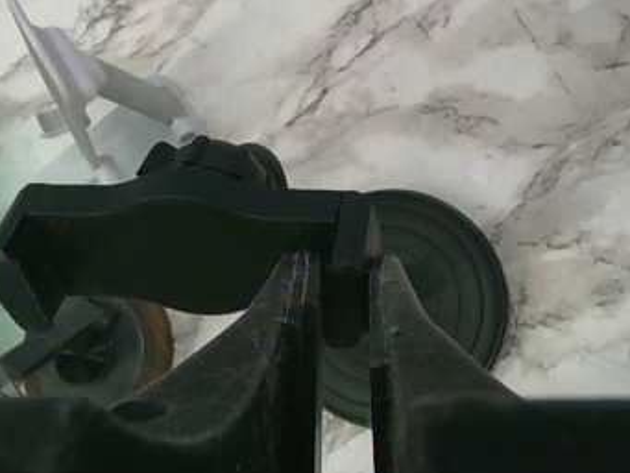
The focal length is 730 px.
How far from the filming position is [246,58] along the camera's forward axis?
416mm

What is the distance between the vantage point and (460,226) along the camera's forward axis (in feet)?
1.107

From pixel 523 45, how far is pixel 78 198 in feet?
0.907

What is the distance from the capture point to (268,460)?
0.240 feet

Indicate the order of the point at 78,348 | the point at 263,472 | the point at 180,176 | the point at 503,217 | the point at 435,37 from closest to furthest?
the point at 263,472, the point at 180,176, the point at 503,217, the point at 435,37, the point at 78,348

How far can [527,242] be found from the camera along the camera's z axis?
0.349 meters

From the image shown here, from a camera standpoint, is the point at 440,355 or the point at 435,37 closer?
the point at 440,355

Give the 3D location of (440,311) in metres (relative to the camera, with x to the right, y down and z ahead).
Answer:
(0.058, 0.034, 0.332)

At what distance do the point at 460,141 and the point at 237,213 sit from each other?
24.5 centimetres

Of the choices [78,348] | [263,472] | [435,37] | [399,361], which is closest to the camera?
[263,472]

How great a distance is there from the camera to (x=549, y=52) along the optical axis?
35.7 cm

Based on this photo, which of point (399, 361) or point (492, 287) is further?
point (492, 287)

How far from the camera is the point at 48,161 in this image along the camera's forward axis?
451mm

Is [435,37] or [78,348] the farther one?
[78,348]

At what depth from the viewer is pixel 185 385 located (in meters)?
0.086

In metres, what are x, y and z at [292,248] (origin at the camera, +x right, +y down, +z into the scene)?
(-0.004, 0.002, 0.145)

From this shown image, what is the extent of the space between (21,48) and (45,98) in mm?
43

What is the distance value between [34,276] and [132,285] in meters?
0.019

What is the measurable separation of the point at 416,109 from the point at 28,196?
25.5cm

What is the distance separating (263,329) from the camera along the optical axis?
10.4cm

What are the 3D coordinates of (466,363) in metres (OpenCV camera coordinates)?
(0.019, 0.016, 0.090)

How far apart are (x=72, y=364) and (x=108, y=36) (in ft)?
0.650

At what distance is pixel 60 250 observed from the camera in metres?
0.156
